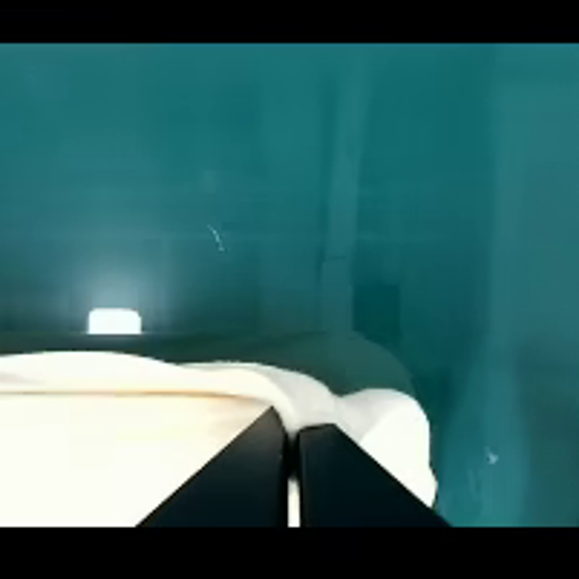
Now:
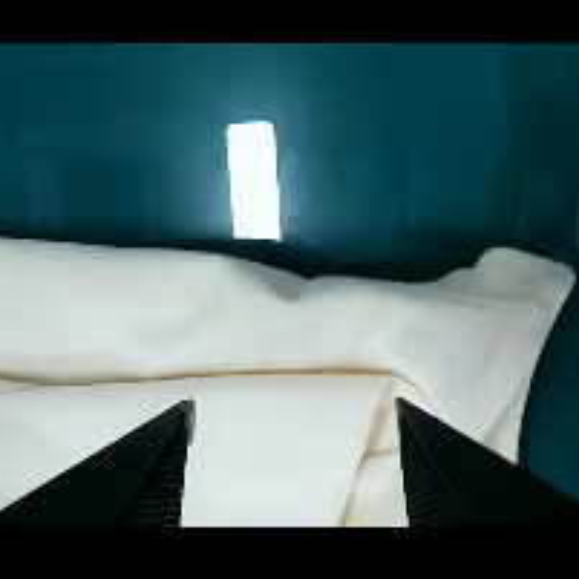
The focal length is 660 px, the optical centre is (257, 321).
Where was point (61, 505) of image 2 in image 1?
on the gripper
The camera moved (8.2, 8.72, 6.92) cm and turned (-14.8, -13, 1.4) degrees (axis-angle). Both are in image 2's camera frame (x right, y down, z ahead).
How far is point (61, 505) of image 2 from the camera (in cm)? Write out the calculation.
Same point in image 1: it moves with the camera, so can't triangulate
Estimated depth ≈ 11.1 cm
